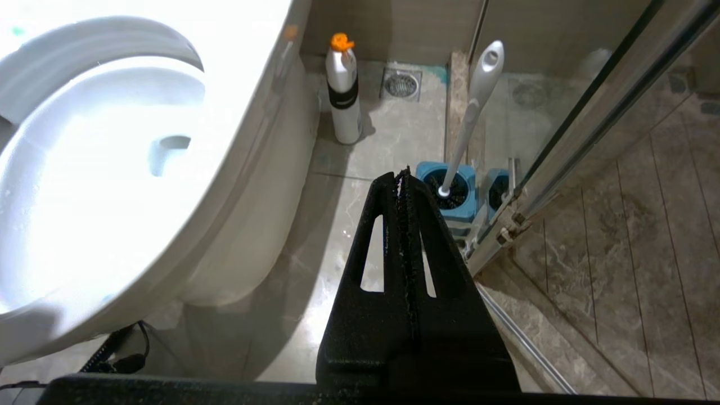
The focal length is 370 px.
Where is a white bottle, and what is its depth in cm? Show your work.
Position in the image: (341, 62)
Edges: (328, 89), (358, 87)
Size in the image = sqrt((358 - 328)^2 + (89 - 87)^2) = 30 px
True size ≈ 5.5 cm
Depth = focal length * true size / size in the image = 370 * 5.5 / 30 = 67.8 cm
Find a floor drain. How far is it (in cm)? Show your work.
Position in the image: (401, 80)
Edges: (382, 82), (419, 86)
Size in the image = sqrt((419 - 382)^2 + (86 - 82)^2) = 37 px
True size ≈ 9.2 cm
Depth = focal length * true size / size in the image = 370 * 9.2 / 37 = 92.0 cm
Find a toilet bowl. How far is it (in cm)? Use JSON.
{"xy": [158, 102], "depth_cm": 54.9}
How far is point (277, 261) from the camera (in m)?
0.73
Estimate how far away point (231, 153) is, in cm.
36.8
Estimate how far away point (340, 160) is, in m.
0.82
